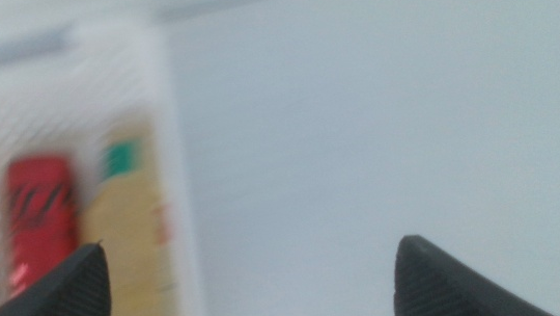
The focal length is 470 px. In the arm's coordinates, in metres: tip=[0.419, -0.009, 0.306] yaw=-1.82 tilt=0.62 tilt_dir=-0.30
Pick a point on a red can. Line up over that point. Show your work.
Red can: at (39, 217)
Going straight down, the gripper lands at: (233, 277)
Gap right in the picture ≈ -0.149 m
Gap up in the picture ≈ 0.049 m
Picture right, in the arm's axes = (cos(yaw), sin(yaw)) = (cos(-1.82), sin(-1.82)) = (-0.247, -0.969)
Picture up, in the arm's axes = (-sin(yaw), cos(yaw)) = (0.969, -0.247)
Move = gap right · picture right + gap up · picture up = -0.149 · (-0.247, -0.969) + 0.049 · (0.969, -0.247) = (0.084, 0.132) m
New position = tip + move = (0.419, -0.009) + (0.084, 0.132) = (0.503, 0.123) m
Distance to move = √(0.084² + 0.132²) = 0.156 m
Already lined up (within 0.02 m)? 0.156 ≥ 0.02, so no
